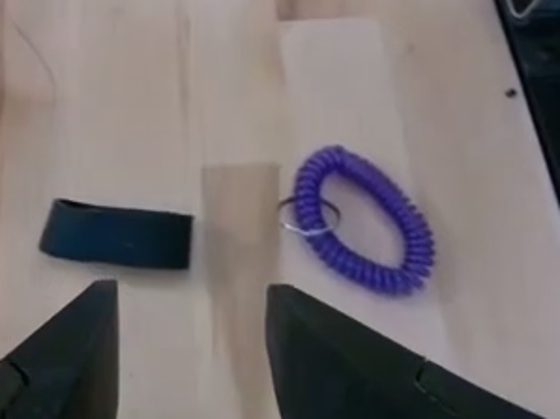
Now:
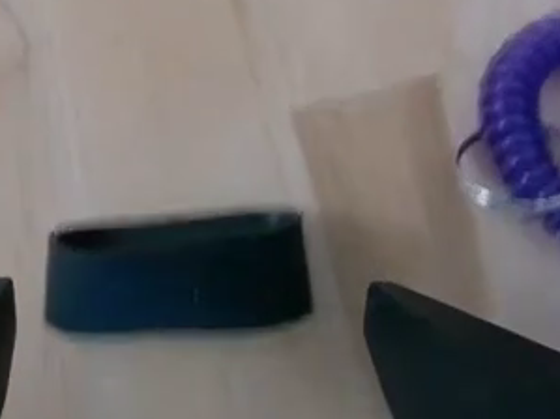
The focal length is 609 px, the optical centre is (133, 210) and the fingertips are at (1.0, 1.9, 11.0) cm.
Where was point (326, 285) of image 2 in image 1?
[199, 258]
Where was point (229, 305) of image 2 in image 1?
[146, 253]
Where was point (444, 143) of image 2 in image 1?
[275, 199]
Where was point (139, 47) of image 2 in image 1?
[123, 111]
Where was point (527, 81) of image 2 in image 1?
[318, 175]
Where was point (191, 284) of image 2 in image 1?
[128, 238]
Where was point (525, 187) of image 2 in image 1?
[305, 224]
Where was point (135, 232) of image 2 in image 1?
[103, 208]
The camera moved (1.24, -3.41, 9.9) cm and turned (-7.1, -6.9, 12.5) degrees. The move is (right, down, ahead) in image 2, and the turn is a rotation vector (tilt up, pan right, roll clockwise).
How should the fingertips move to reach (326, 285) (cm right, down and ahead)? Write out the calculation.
Match in image 1: (199, 258)
Lens distortion: small
With the camera's turn undone = (199, 258) rotated by (7.1, 6.9, -12.5) degrees = (275, 159)
Shift in y = 159 - 285 = -126 px
Pixels from centre = 159 - 210 = -51 px
Depth = (focal length * move down - pixels from centre * move ahead) / shift = (609 * (-3.41) - (-51) * 9.9) / (-126) = (-2076.69 - (-504.9)) / (-126) = -1571.79 / (-126) = 12.5 cm
Right of the camera = (x - centre x) * depth / focal length = (326 - 133) * 12.5 / 609 = 4.0 cm
Down from the camera = (y - centre y) * depth / focal length = (285 - 210) * 12.5 / 609 = 1.5 cm
From the fingertips = (right, down, depth) - fingertips = (4.0, 1.5, 12.5) - (1.0, 1.9, 11.0) = (3.0, -0.4, 1.5) cm
Would closing now pinch that exact spot? no
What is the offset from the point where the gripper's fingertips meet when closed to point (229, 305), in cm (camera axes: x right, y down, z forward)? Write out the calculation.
Match in image 1: (146, 253)
Lens distortion: small
With the camera's turn undone = (146, 253) rotated by (7.1, 6.9, -12.5) degrees = (220, 166)
Shift in y = 166 - 305 = -139 px
Pixels from centre = 166 - 210 = -44 px
Depth = (focal length * move down - pixels from centre * move ahead) / shift = (609 * (-3.41) - (-44) * 9.9) / (-139) = (-2076.69 - (-435.6)) / (-139) = -1641.09 / (-139) = 11.8 cm
Right of the camera = (x - centre x) * depth / focal length = (229 - 133) * 11.8 / 609 = 1.9 cm
Down from the camera = (y - centre y) * depth / focal length = (305 - 210) * 11.8 / 609 = 1.8 cm
From the fingertips = (right, down, depth) - fingertips = (1.9, 1.8, 11.8) - (1.0, 1.9, 11.0) = (0.9, -0.1, 0.8) cm
Would closing now pinch that exact spot? maybe
